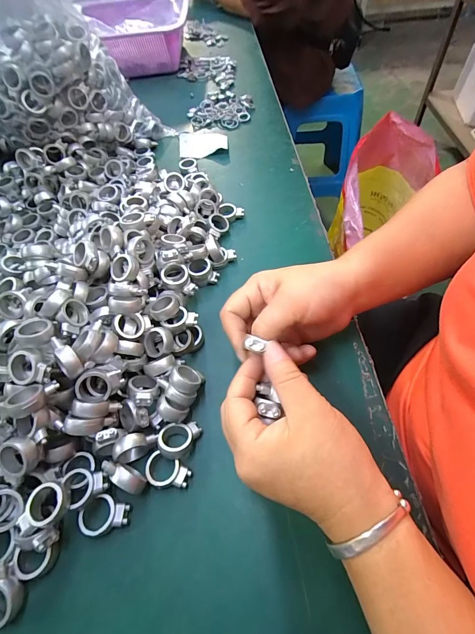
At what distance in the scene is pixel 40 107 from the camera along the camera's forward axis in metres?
0.381

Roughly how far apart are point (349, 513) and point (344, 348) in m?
0.147

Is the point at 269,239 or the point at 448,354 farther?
the point at 269,239

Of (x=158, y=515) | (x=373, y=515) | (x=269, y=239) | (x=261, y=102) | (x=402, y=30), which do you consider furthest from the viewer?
(x=402, y=30)

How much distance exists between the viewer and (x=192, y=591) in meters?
0.215

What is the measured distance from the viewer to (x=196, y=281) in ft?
1.109

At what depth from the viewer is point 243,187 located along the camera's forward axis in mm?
426

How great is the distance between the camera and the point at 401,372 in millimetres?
364

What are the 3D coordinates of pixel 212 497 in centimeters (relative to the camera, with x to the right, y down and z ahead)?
(-1.8, 13.0, 24.0)

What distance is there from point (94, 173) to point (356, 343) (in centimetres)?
39.1

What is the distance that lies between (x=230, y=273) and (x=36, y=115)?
0.312 metres

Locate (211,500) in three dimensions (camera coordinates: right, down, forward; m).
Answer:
(-0.018, 0.132, 0.239)

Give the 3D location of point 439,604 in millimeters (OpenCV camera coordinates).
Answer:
(93, 131, 151)

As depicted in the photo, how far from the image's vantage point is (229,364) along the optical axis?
29.5cm

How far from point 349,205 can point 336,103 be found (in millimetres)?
634

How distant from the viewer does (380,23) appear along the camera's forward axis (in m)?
1.934

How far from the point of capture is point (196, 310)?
0.329 meters

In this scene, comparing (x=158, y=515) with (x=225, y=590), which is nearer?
(x=225, y=590)

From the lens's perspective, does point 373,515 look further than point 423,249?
No

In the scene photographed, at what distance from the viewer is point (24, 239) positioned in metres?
0.393

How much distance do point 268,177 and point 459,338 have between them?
32.3 centimetres

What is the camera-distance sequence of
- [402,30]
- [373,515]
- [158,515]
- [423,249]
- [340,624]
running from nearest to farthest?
[373,515]
[340,624]
[158,515]
[423,249]
[402,30]

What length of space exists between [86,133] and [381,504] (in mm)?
525
